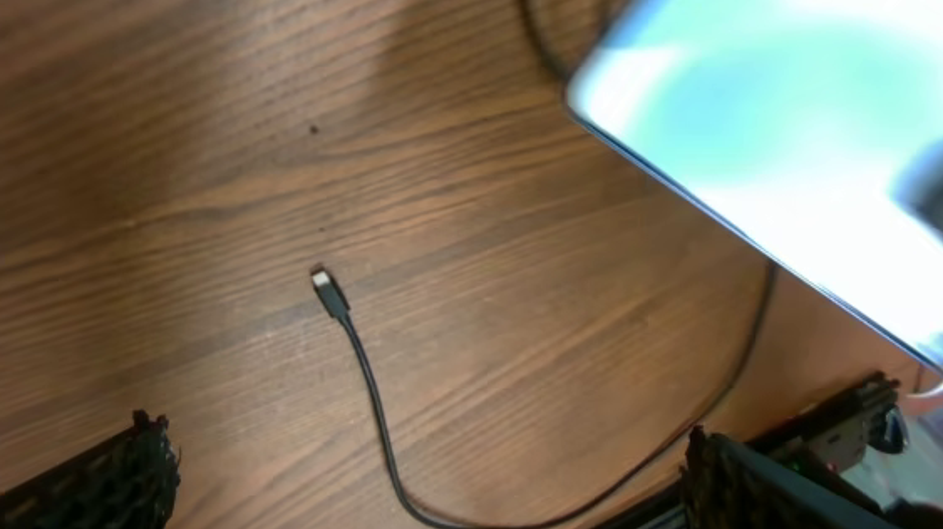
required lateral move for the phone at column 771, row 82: Right.
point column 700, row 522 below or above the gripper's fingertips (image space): Below.
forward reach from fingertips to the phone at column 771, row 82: 60 mm.
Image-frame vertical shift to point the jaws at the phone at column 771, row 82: Up.
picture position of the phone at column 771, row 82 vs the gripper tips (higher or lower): Higher.
